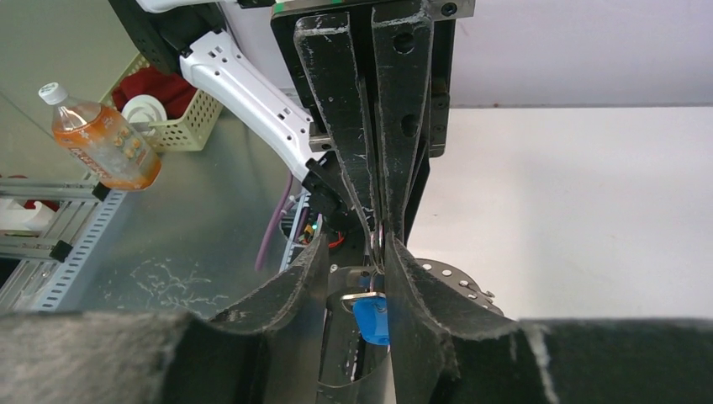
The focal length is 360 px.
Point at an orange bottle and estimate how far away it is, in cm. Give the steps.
Position in the image: (92, 130)
Endpoints: (76, 158), (117, 111)
Apparent size = sqrt((117 - 76)**2 + (158 - 111)**2) = 62 px
Real size ~ 9.5 cm
Distance = focal length * real size / apparent size = 360 * 9.5 / 62 = 55.2 cm
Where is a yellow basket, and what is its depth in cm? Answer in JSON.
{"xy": [182, 135], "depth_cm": 64.9}
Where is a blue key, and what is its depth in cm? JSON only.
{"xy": [370, 306], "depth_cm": 16.6}
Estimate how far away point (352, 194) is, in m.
0.169
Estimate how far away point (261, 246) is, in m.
0.518
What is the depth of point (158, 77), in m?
0.733
